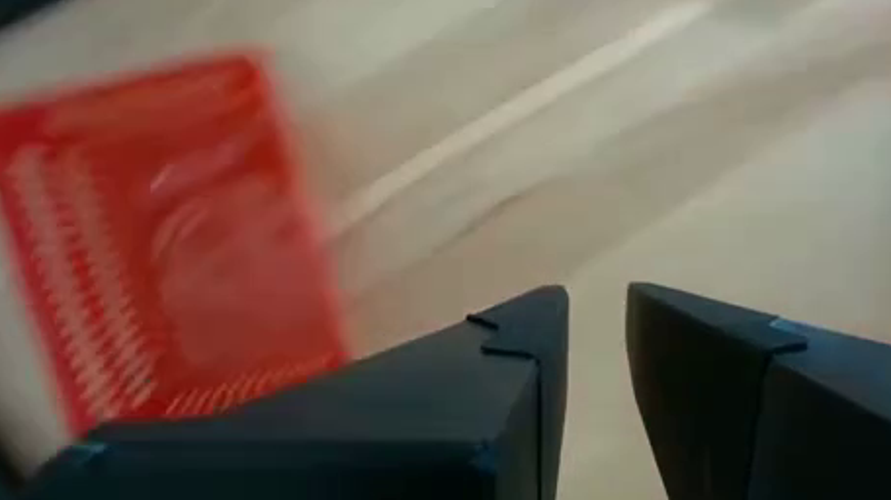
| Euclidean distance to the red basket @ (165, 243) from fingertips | 26.1 cm |
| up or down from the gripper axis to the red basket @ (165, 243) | down |
